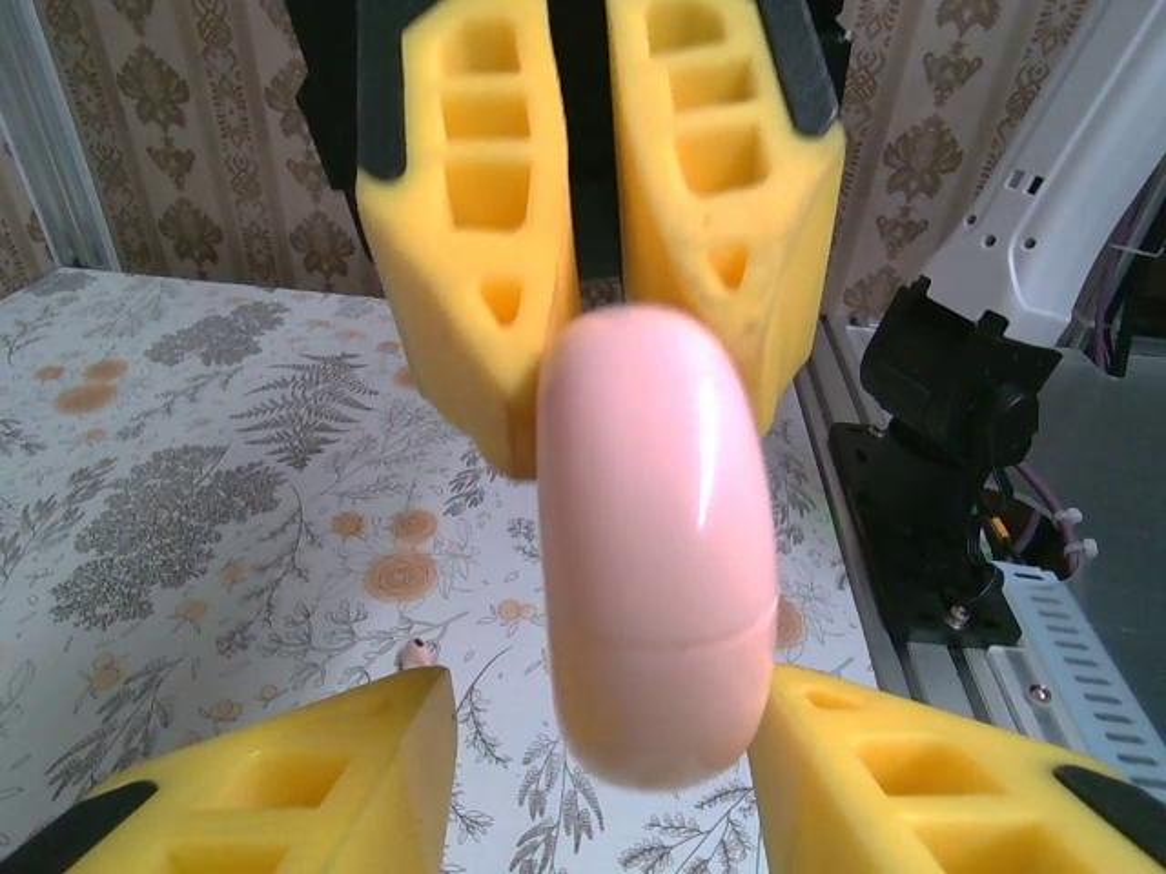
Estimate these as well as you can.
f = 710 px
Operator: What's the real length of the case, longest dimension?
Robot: Approx. 1.9 inches
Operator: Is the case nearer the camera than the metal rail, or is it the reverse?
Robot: The case
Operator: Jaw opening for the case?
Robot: Approx. 0.9 inches
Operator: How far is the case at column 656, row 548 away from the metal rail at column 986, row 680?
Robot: Approx. 14.9 inches
